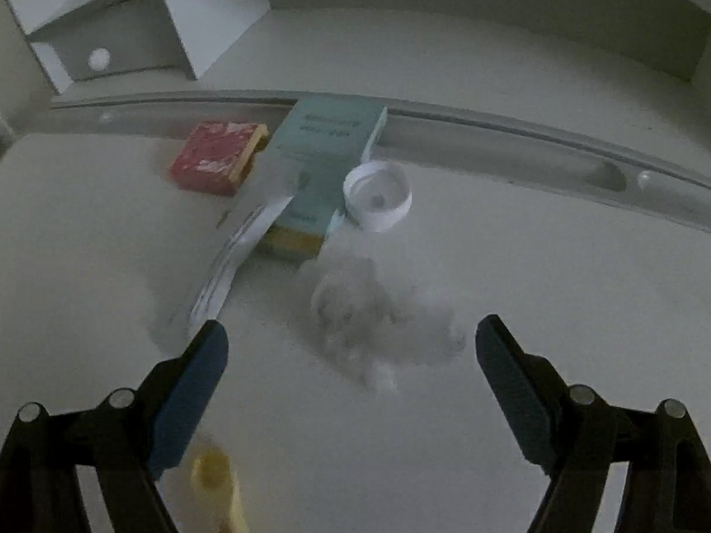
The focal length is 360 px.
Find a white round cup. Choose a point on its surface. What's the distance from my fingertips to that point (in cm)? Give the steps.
Where the fingertips would meet: at (354, 326), depth ≈ 12.9 cm
White round cup: at (378, 195), depth ≈ 16.0 cm
Forward = object depth − fingertip depth = 16.0 − 12.9 = 3.1 cm
Right of the fingertips ≈ 1.1 cm
Down from the fingertips ≈ -5.0 cm
Straight-line distance = √(forward² + right² + down²) = √(3.1² + 1.1² + (-5.0)²) = 6.0 cm
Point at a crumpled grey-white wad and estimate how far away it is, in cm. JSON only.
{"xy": [375, 315], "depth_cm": 14.2}
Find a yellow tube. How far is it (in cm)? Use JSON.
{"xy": [228, 520], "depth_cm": 9.3}
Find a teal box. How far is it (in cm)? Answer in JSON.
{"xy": [327, 162], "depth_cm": 17.3}
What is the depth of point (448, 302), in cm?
14.2
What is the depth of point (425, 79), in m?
0.226
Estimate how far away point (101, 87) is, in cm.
28.9
